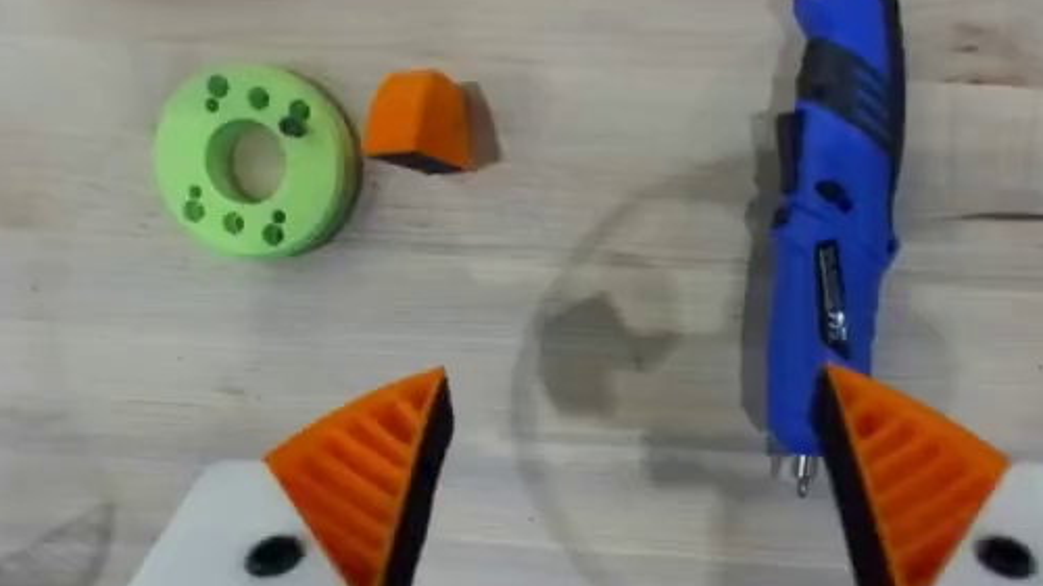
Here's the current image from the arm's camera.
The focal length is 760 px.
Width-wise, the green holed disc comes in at 3.6 inches.
